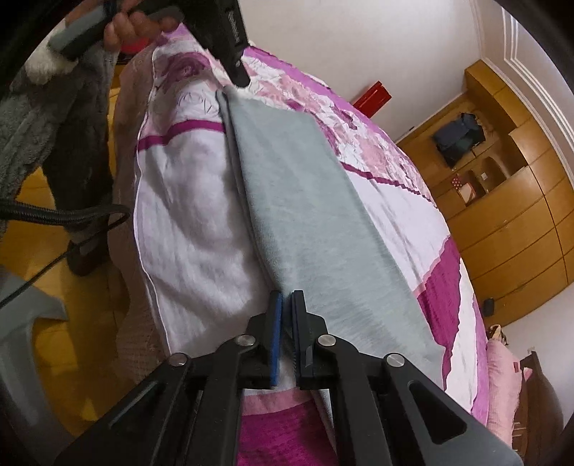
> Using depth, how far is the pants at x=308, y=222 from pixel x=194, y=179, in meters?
Roughly 0.092 m in a straight line.
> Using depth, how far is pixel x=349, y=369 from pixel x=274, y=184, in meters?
Roughly 0.137 m in a straight line.
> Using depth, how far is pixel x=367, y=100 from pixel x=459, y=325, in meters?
Roughly 2.159 m in a straight line.
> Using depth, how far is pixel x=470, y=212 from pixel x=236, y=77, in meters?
Roughly 2.892 m in a straight line.
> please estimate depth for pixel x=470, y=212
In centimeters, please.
Looks like 197.7 cm.
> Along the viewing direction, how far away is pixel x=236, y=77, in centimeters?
Roughly 19.4 cm from the viewpoint.
